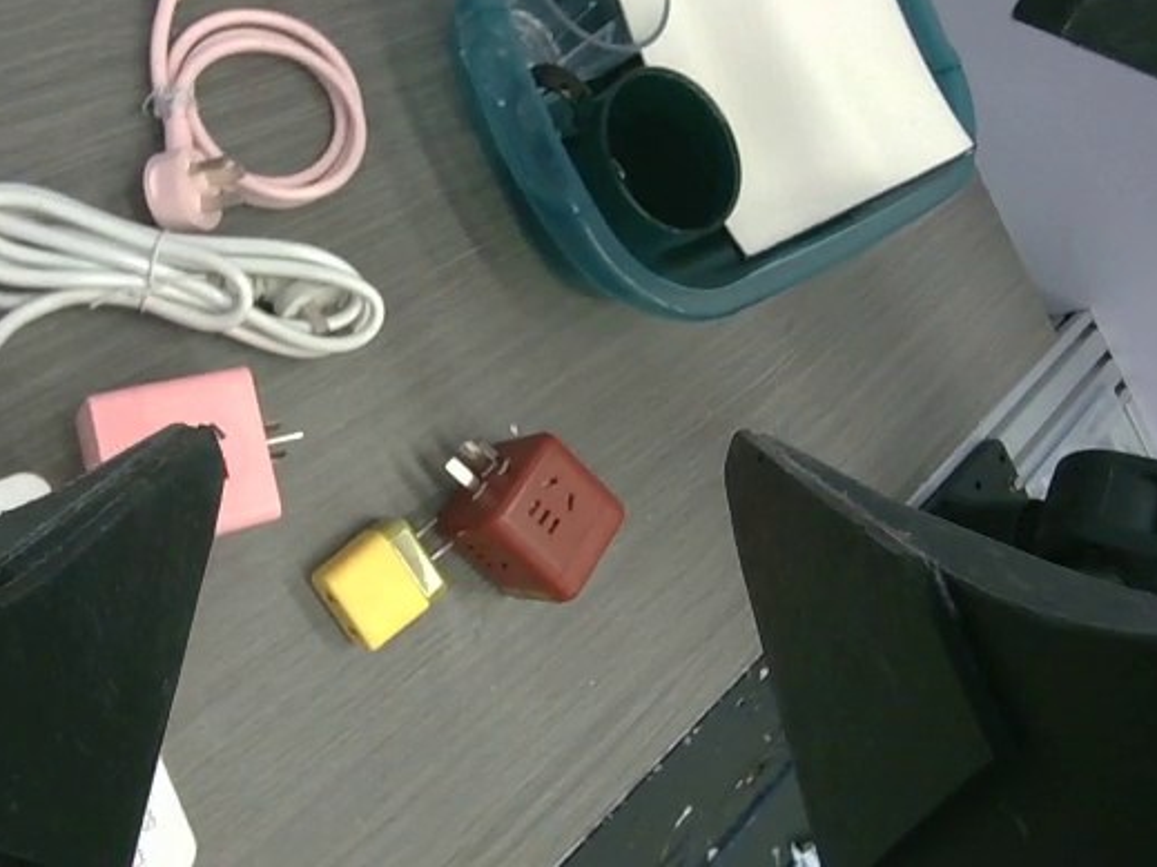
Is this statement true or false: the dark red cube socket is not to the right of the pink cube at x=239, y=411?
[1] false
[2] true
Answer: 1
Which direction, as seen by the camera, would carry the dark red cube socket toward the pink cube at x=239, y=411 rather than away from it: left or right?
[1] right
[2] left
Answer: 2
Picture a shutter sliding down over the image from the top. Which gets covered first: the pink cube at x=239, y=411 or the yellow plug?
[1] the yellow plug
[2] the pink cube
Answer: 2
